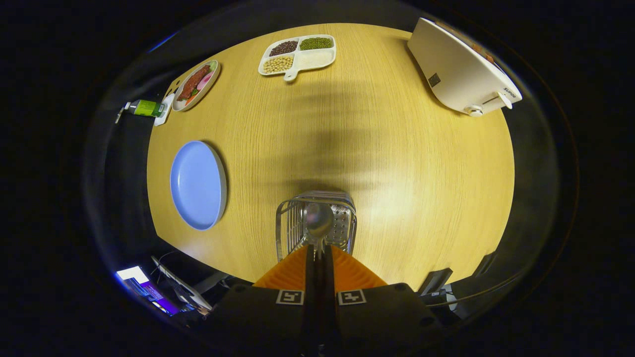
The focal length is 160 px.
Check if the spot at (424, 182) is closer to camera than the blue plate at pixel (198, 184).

yes

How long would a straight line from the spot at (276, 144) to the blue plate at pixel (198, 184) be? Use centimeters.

about 21.2 centimeters

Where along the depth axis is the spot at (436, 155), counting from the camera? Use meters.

about 0.211 meters

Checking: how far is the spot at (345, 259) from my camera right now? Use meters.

about 0.114 meters

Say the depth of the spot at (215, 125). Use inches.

about 10.9 inches

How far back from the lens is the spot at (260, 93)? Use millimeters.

about 256 millimeters

